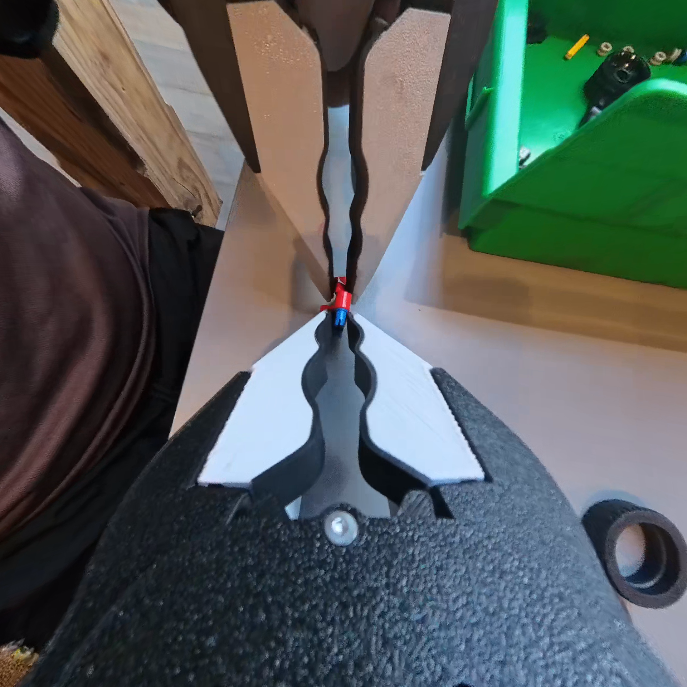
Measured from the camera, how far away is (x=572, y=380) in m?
0.163

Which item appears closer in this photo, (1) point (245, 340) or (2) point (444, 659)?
(2) point (444, 659)

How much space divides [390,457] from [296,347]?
0.179 feet

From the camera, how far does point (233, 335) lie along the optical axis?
157mm

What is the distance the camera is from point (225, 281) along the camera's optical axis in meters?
0.162

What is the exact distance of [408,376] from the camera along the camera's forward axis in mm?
93

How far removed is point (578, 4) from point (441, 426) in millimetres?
307

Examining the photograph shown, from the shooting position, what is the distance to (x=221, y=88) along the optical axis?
0.088 metres

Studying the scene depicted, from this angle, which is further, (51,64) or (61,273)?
(51,64)

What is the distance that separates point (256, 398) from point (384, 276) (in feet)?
0.368

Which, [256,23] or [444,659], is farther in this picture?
[256,23]

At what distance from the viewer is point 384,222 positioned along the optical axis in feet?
0.385

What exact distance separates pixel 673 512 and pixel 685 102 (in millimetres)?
190

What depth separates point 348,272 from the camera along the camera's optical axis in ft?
0.451

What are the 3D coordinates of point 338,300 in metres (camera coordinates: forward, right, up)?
(0.136, -0.002, 0.020)

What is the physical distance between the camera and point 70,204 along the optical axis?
7.90 inches

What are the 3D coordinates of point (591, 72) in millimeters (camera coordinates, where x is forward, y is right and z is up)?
(204, 175, 192)

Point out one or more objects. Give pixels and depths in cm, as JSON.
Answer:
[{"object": "short blue pin", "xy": [338, 320], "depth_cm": 13.6}, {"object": "green tray", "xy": [558, 208], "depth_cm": 12.3}, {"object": "red connector", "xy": [342, 296], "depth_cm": 13.6}]
